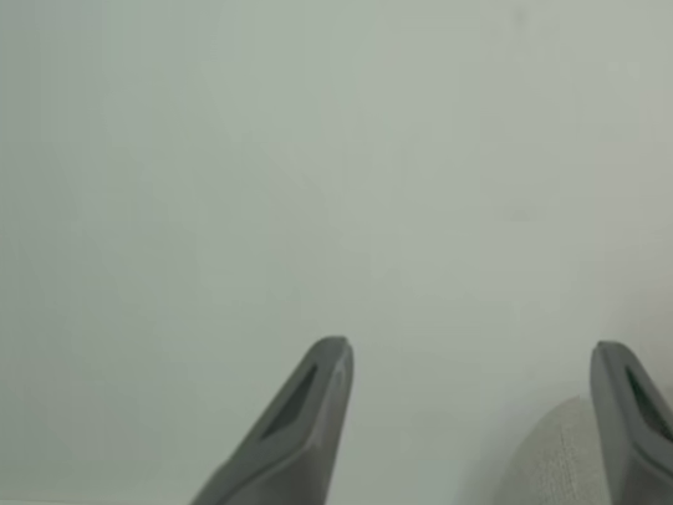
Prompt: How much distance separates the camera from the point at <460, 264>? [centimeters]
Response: Approximately 56.1cm.

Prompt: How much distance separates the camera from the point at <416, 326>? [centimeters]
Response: Approximately 59.0cm.

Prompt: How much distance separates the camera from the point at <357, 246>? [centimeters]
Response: Approximately 57.3cm.

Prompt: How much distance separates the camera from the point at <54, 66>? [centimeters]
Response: Approximately 56.8cm.

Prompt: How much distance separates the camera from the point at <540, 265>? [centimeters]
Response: Approximately 54.7cm.

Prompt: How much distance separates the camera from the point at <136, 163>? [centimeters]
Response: Approximately 58.4cm.

